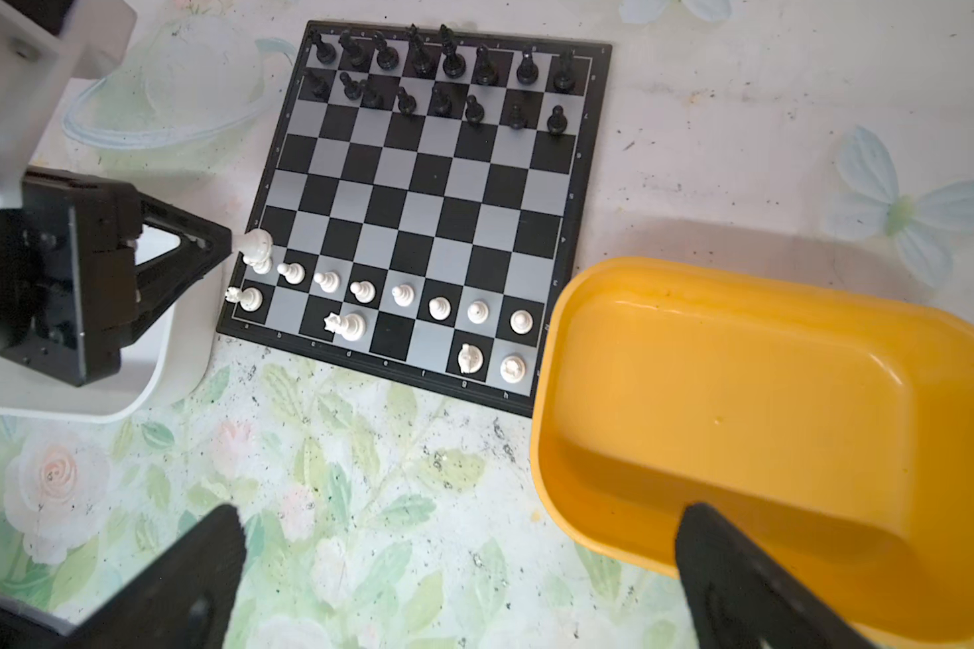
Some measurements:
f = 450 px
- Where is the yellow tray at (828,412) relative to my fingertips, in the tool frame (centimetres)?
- 24.9 cm to the right / 12.4 cm down / 16.3 cm forward
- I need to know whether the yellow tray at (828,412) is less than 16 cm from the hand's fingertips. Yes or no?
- no
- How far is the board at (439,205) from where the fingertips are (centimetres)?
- 28.9 cm
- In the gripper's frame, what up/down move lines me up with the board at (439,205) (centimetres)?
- 3.1 cm down
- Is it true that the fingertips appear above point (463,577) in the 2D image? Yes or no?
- yes
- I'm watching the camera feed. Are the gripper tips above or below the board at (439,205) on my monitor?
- below
